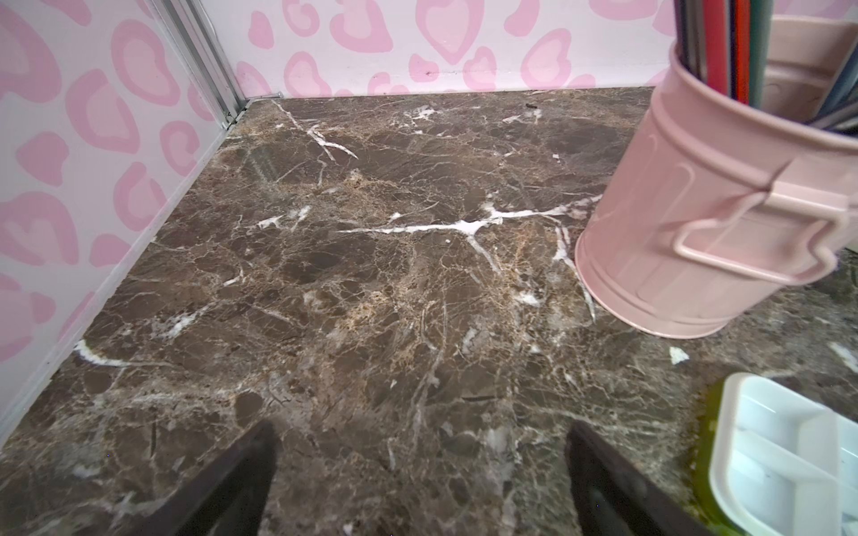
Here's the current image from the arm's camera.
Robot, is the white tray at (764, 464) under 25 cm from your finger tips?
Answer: yes
